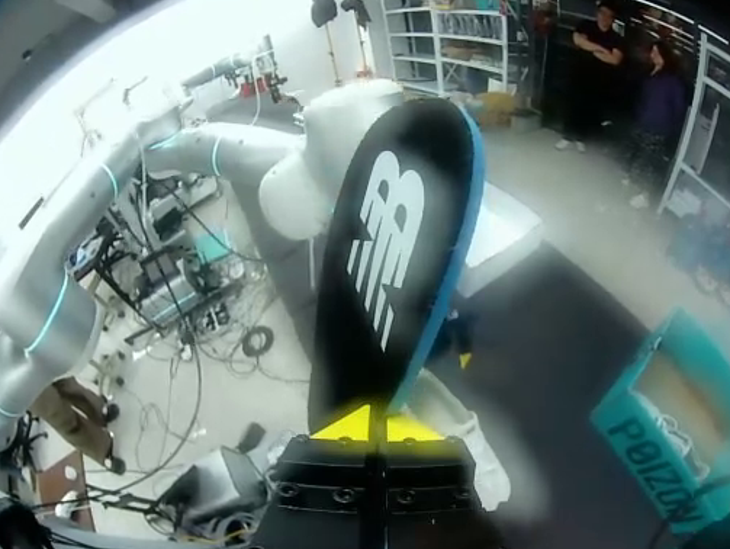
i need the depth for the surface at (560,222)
Approximately 75.1 inches.
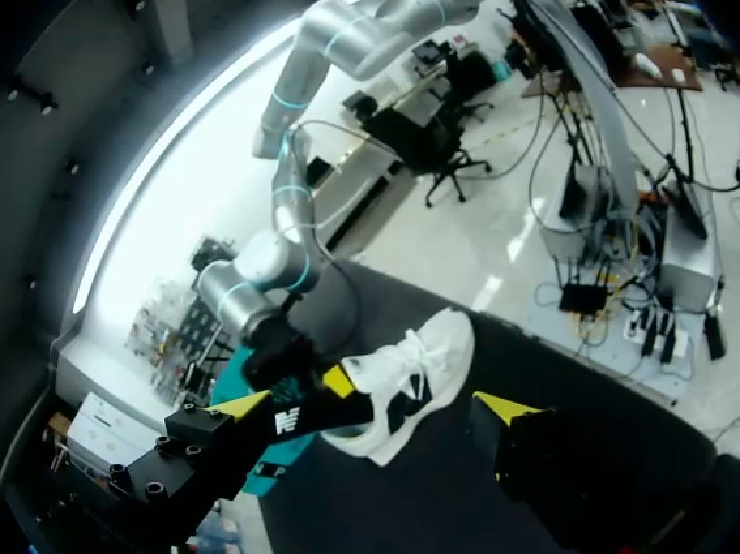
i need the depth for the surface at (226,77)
Approximately 85.4 inches.
